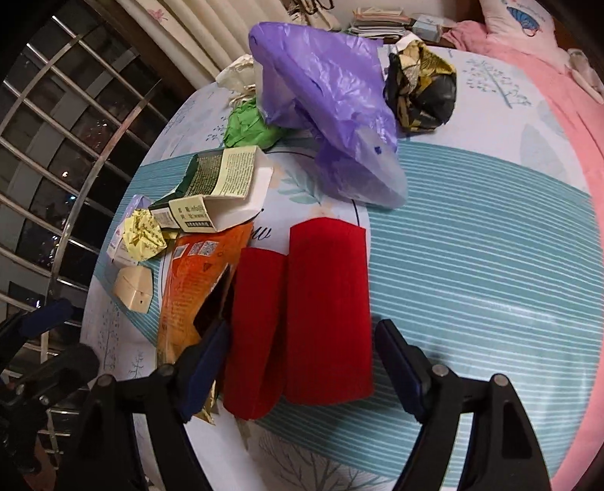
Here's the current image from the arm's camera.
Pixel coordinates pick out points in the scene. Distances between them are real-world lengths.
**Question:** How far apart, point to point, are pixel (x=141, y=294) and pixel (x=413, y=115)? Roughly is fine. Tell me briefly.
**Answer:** Best guess: 11 inches.

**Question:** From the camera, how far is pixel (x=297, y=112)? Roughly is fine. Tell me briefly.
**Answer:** It's about 6 inches away.

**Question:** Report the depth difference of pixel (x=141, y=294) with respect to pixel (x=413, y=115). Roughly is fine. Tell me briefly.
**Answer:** by 2 inches

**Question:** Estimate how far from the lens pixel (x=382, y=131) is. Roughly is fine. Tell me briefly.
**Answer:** Depth: 5 inches.

